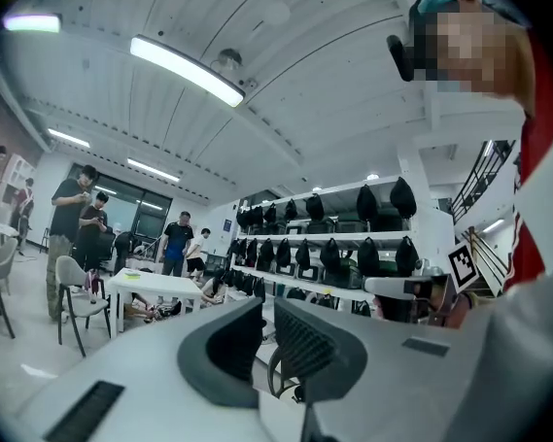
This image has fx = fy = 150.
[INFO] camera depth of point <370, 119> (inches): 57
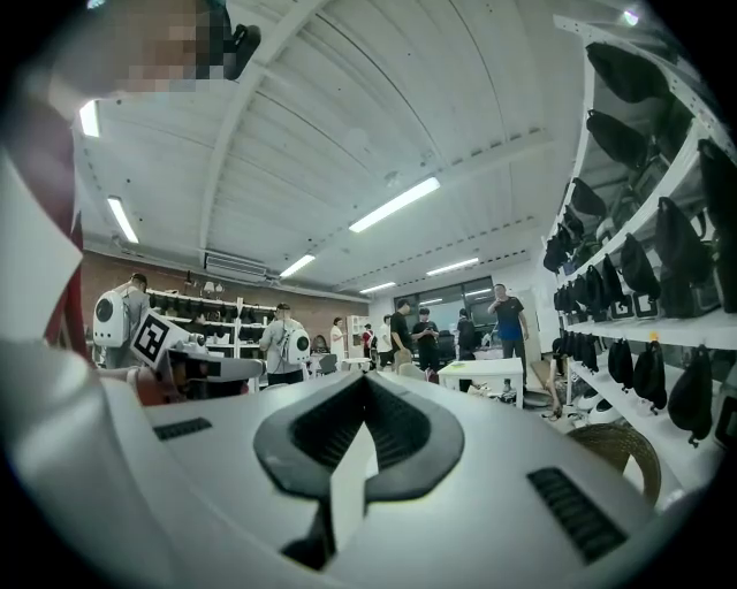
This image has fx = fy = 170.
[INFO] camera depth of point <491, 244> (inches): 133
